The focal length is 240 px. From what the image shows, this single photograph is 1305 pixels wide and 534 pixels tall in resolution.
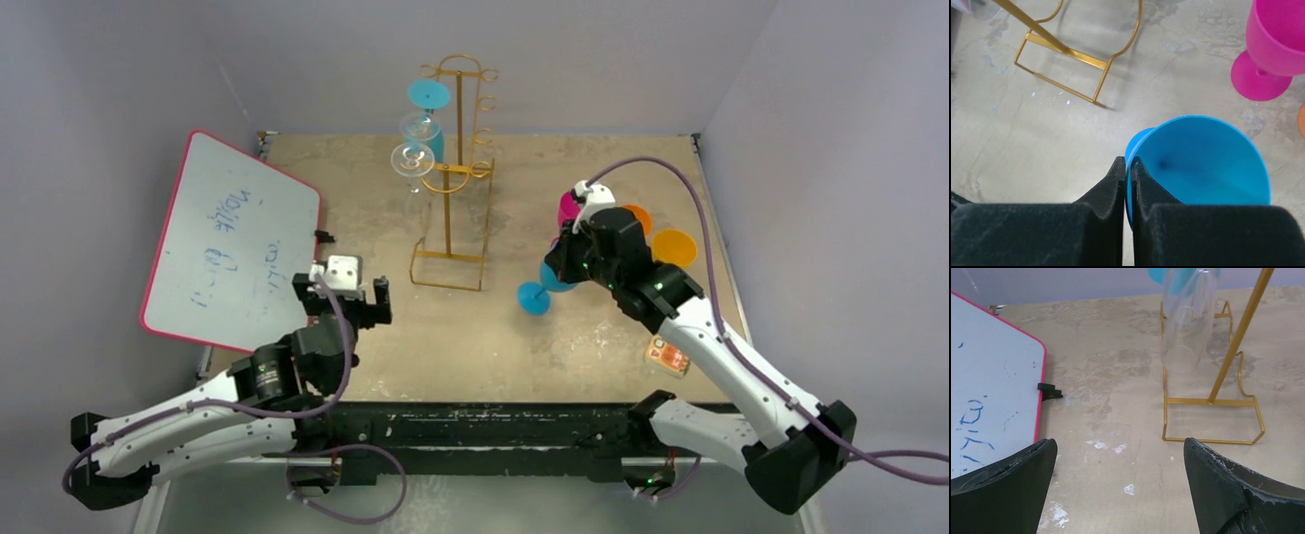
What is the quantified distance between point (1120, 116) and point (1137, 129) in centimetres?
3.3

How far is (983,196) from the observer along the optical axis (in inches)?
17.09

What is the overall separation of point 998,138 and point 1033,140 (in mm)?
75

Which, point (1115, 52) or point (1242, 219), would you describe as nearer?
point (1242, 219)

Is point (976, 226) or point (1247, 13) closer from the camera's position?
point (976, 226)

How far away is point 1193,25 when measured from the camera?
0.347 m

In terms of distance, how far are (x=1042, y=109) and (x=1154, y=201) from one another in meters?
0.370

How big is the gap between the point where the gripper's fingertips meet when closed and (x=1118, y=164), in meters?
0.025

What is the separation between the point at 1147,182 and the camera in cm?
9.9

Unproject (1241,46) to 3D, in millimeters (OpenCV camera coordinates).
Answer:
(155, -118, 326)

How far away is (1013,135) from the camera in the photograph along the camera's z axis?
1.391ft

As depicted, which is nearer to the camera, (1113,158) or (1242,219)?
(1242,219)

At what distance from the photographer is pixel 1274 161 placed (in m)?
0.304

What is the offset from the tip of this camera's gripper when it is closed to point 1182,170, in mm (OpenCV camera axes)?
(40, 10, 26)

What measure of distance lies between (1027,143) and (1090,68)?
0.168 meters

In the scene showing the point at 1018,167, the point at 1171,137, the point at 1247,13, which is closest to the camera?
the point at 1171,137

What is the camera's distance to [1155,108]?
35.4 cm

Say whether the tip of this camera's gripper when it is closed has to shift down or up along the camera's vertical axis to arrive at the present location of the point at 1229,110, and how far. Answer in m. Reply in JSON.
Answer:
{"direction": "up", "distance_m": 0.047}

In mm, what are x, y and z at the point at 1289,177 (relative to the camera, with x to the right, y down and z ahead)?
(204, 56, 297)

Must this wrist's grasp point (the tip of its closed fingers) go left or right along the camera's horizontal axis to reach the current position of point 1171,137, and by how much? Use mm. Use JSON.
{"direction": "right", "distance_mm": 28}

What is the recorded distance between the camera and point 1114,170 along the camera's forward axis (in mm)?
115

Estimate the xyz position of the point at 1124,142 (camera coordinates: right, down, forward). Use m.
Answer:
(-0.005, 0.014, 0.364)

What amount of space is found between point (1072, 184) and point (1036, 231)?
367 mm

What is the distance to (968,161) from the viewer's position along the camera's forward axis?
1.476 feet

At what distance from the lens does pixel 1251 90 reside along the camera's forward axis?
317mm

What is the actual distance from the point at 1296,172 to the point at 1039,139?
1.245 ft

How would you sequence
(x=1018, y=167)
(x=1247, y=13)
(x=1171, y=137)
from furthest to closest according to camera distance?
(x=1018, y=167), (x=1247, y=13), (x=1171, y=137)
